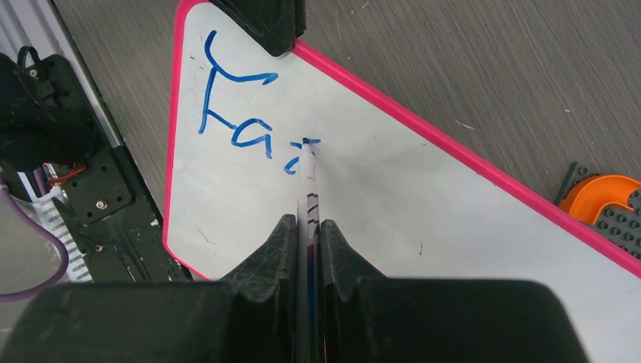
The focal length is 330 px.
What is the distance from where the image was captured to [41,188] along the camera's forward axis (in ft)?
1.296

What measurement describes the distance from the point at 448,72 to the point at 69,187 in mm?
473

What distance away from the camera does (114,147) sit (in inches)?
15.48

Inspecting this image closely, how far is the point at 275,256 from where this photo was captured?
9.6 cm

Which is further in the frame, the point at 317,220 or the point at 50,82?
the point at 50,82

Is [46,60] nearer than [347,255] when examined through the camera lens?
No

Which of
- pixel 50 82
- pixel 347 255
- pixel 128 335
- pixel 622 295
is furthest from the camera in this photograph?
pixel 50 82

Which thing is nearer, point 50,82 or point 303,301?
point 303,301

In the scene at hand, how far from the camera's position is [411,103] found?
390mm

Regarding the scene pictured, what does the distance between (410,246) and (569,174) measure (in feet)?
1.010

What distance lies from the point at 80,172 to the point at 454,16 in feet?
1.582

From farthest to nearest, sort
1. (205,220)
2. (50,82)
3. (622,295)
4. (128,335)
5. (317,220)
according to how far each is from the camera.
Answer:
1. (50,82)
2. (205,220)
3. (622,295)
4. (317,220)
5. (128,335)

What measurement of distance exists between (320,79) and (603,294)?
0.583ft

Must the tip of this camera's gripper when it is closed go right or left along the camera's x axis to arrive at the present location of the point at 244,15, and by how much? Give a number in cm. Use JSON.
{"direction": "left", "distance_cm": 2.8}

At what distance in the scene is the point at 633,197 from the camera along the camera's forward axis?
0.374 metres

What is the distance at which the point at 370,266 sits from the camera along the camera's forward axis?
8.7cm

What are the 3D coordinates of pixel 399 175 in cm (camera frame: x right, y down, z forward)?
(4.3, -0.5, 17.1)

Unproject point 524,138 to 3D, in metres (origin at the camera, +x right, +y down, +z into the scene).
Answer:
(0.248, -0.056, 0.388)

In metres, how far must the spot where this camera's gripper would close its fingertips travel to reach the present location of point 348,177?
0.048

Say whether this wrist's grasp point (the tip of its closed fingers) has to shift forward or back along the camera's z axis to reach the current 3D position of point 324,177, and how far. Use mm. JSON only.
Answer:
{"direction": "forward", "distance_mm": 44}

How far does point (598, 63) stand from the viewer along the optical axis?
0.384 metres

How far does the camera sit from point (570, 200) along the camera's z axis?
1.198 ft

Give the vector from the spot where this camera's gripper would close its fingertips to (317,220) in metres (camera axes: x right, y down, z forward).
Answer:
(0.004, -0.003, -0.011)

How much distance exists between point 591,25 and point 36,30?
66.9cm

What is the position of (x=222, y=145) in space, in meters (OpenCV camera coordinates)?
(-0.062, -0.027, 0.216)

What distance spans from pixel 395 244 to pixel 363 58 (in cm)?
26.6

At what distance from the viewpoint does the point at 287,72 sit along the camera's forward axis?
161 millimetres
